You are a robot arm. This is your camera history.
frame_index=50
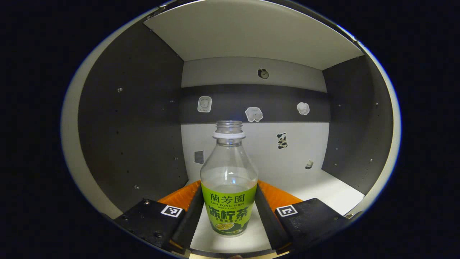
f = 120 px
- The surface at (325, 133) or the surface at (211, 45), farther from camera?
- The surface at (325, 133)
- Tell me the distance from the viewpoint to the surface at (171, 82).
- 22.4 cm
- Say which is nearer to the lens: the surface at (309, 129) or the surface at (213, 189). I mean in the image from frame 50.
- The surface at (213, 189)
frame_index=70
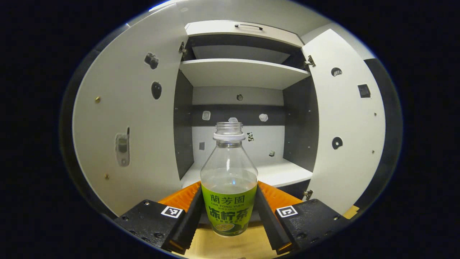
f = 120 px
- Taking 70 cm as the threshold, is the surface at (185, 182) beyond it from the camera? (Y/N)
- N
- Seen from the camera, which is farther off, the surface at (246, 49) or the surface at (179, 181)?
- The surface at (246, 49)
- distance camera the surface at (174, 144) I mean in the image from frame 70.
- 31.0 cm
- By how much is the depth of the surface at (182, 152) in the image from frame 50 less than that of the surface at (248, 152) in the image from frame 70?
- 26.2 cm
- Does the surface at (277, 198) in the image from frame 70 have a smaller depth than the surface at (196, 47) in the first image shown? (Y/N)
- Y
